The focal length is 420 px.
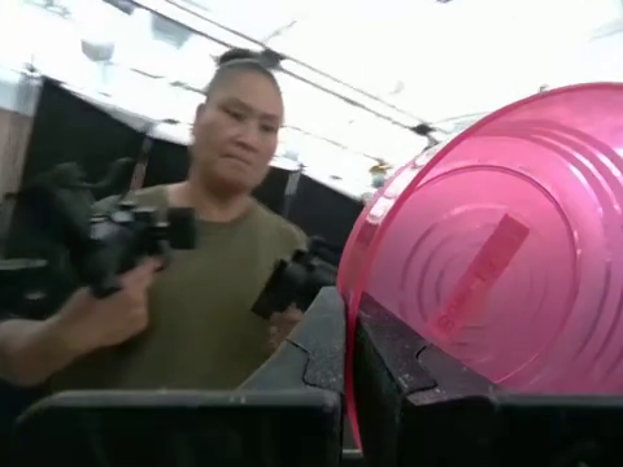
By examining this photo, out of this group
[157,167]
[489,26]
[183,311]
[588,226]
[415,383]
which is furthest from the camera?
[489,26]

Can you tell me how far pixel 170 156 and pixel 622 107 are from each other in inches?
84.81

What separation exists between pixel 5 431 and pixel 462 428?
1.670 m

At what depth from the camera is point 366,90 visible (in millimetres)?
2836

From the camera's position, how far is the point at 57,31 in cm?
331.2

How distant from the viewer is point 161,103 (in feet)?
11.639

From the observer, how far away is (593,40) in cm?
261.2

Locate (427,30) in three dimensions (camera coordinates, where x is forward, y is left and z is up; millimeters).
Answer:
(2706, -749, 1313)

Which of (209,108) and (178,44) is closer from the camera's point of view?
(209,108)

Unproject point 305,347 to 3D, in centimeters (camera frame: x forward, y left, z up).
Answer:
(7.2, 0.1, -2.0)

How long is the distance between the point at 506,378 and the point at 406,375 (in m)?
0.102

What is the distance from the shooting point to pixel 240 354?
669mm

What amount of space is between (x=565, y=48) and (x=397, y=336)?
327.1 cm

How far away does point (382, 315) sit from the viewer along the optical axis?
0.088 meters

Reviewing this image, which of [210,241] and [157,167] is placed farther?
[157,167]

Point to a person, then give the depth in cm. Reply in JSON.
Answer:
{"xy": [191, 278], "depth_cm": 65.8}

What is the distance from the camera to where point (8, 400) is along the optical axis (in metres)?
1.283

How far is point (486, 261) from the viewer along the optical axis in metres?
0.145
